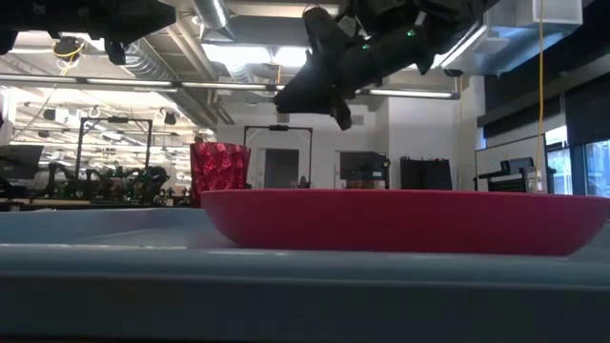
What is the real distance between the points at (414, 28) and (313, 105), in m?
0.161
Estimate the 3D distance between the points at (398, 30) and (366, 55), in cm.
5.4
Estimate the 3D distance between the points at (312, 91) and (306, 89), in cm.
0.9
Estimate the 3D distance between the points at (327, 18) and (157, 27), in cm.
24.2
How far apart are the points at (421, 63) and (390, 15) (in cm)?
7.5
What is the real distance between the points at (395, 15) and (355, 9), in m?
0.057
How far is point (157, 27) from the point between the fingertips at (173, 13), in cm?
2.9
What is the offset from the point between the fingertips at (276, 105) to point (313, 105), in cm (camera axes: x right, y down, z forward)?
5.0, 0.0, 0.2
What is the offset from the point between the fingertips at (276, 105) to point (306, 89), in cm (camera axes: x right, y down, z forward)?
4.0, -1.4, -3.2
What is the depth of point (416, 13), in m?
0.408
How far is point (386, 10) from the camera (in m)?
0.405
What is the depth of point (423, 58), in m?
0.409
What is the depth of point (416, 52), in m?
0.406
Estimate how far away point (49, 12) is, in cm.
35.6
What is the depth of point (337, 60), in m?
0.361
